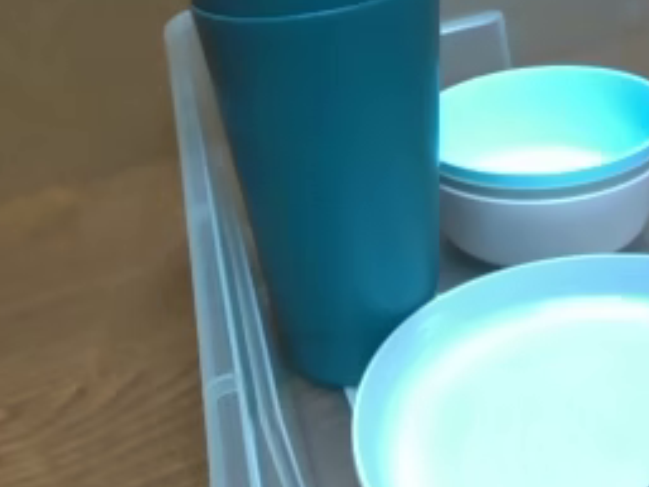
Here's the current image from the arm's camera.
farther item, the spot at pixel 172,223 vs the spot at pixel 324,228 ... the spot at pixel 172,223
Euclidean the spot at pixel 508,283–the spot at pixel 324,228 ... 9.1 centimeters
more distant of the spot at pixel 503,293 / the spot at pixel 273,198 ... the spot at pixel 503,293
